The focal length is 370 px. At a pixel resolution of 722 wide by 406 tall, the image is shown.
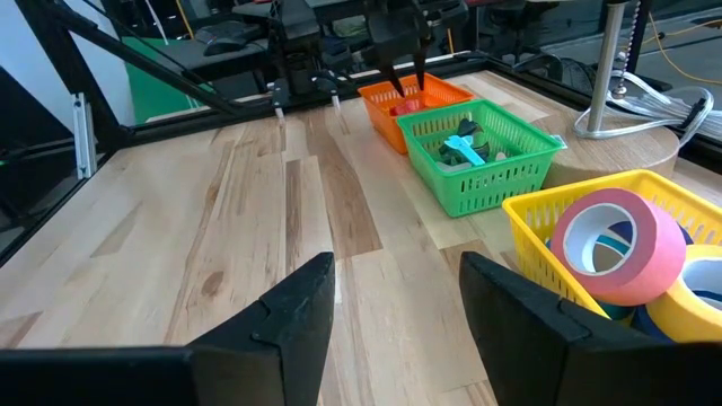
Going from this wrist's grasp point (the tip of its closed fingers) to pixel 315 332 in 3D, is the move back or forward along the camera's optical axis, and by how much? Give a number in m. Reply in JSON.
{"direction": "back", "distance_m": 0.029}

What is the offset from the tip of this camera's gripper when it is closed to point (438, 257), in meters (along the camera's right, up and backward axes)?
(0.047, -0.027, -0.197)

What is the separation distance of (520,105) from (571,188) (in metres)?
0.329

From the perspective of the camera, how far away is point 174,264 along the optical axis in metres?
0.353

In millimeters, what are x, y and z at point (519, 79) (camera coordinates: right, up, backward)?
(260, 214, -629)

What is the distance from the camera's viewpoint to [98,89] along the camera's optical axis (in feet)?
2.029

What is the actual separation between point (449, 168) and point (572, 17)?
4132 millimetres

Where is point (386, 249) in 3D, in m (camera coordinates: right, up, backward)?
(0.015, -0.041, -0.324)

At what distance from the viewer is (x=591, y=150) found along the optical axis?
344 millimetres

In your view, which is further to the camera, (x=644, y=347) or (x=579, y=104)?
(x=579, y=104)

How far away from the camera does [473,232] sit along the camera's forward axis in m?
0.325

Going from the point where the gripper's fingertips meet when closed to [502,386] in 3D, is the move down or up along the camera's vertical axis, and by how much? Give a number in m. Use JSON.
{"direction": "down", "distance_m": 0.022}

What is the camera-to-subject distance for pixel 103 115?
2.074ft

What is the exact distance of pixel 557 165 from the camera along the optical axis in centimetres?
33.5

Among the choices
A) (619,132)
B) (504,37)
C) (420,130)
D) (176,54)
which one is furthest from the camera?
(504,37)

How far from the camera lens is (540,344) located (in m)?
0.066

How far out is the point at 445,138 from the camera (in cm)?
44.3

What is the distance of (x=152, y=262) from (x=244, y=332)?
0.360m

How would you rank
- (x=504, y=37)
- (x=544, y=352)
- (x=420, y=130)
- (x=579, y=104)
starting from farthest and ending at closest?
(x=504, y=37) > (x=579, y=104) > (x=420, y=130) > (x=544, y=352)

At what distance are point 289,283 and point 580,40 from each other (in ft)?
14.899

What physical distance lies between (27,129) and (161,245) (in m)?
2.925

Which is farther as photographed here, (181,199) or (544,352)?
(181,199)

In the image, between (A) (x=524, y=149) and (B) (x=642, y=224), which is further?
(A) (x=524, y=149)

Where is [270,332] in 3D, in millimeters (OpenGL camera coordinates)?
(-17, -22, -61)

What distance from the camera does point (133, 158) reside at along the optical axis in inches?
24.17

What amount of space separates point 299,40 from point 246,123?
17.8 cm

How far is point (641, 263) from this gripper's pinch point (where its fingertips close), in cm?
13.9
